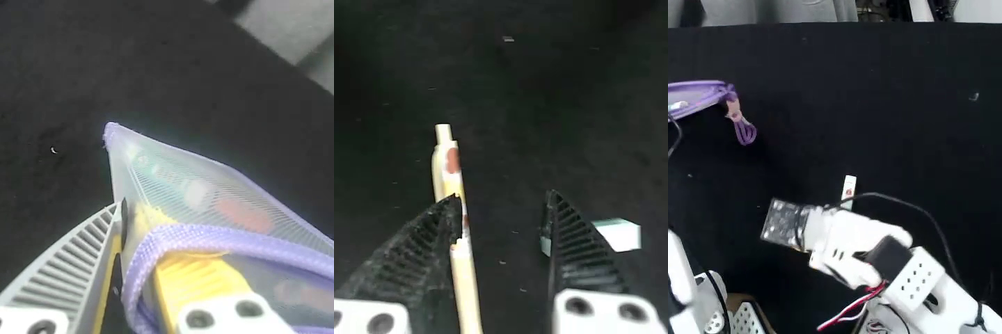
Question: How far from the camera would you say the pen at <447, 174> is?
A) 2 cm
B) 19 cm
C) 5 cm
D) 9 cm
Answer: B

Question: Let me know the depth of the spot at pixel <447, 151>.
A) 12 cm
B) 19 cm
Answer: B

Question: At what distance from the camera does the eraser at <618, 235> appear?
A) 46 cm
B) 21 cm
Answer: B

